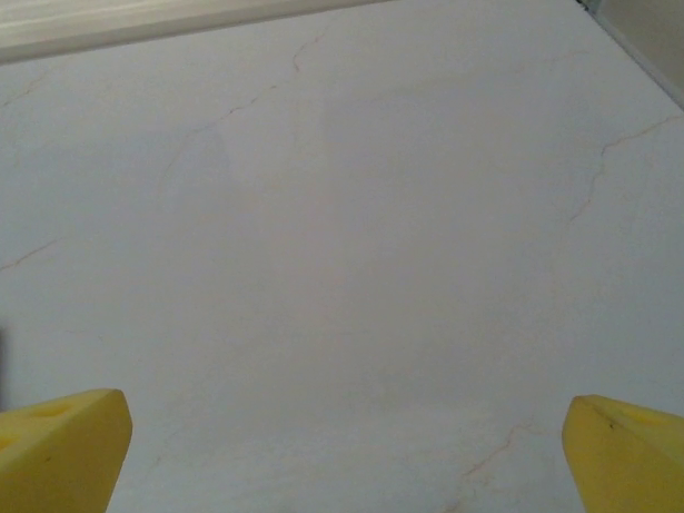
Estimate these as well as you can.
How far is the surface at column 331, row 336 from the surface at column 658, row 362?
14.8 centimeters
Need depth of the surface at column 428, row 75 from the camera.
32.4 centimeters
Tell me which of the surface at column 658, row 362 and the surface at column 479, row 155 sits nearer to the lens.
The surface at column 658, row 362
Which lies at the greater depth: the surface at column 284, row 18 or the surface at column 648, row 273?
The surface at column 284, row 18
The surface at column 78, row 505 vs the surface at column 331, row 336: is the first one nearer the camera?
Yes
